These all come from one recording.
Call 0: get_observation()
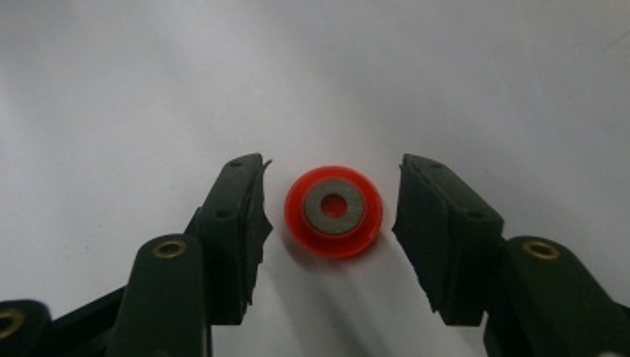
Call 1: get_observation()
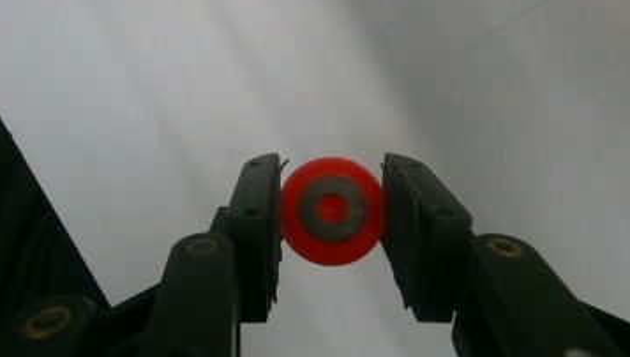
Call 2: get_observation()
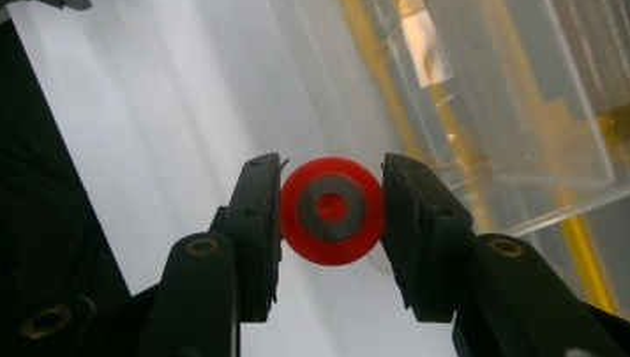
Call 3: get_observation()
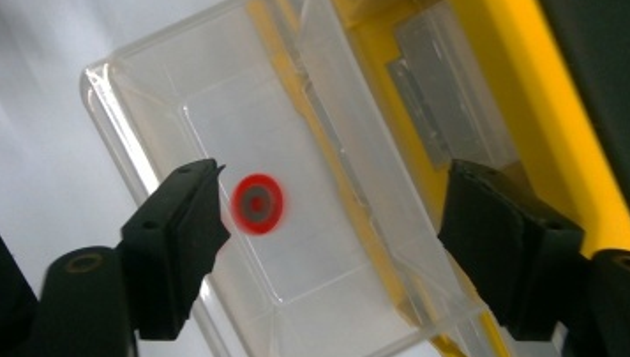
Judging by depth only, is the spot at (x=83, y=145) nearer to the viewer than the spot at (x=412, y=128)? Nope.
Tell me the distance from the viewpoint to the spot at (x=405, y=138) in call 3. The depth is 20.8 centimeters.
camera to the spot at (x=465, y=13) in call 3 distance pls Around 11.2 centimeters.
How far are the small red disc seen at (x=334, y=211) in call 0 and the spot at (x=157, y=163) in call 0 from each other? My estimate is 6.4 centimeters.
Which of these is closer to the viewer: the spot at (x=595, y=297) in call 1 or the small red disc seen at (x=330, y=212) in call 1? It looks like the small red disc seen at (x=330, y=212) in call 1 is nearer.
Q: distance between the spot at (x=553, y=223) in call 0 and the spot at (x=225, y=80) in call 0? About 12.3 centimeters apart.
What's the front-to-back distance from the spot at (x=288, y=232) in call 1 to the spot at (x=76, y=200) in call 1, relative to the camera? It's 9.4 centimeters farther away.
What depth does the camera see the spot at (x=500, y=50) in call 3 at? It's about 10.6 centimeters away.
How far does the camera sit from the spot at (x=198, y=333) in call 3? Maybe 39.8 centimeters.
